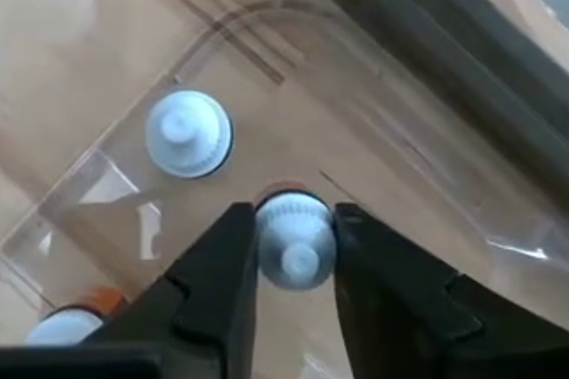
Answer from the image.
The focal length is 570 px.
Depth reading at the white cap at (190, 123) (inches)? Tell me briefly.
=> Seen from the camera, the white cap at (190, 123) lies at a depth of 4.1 in.
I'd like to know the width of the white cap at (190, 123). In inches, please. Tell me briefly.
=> Measured across, the white cap at (190, 123) comes to 0.7 in.
